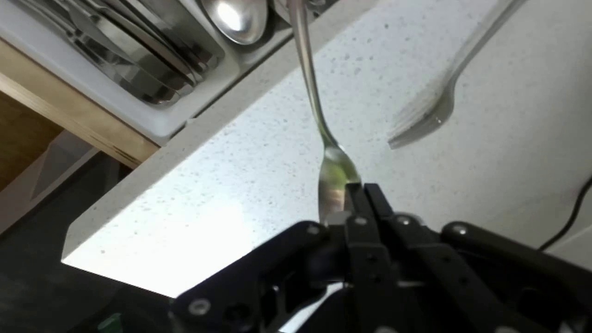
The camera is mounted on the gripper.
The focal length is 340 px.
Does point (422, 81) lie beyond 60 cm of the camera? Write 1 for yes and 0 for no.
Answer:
0
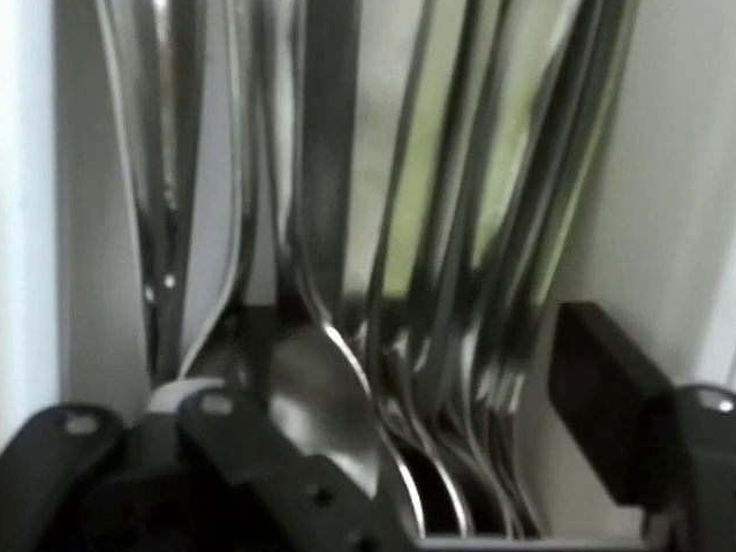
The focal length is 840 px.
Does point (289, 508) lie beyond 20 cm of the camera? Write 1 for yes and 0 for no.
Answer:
0
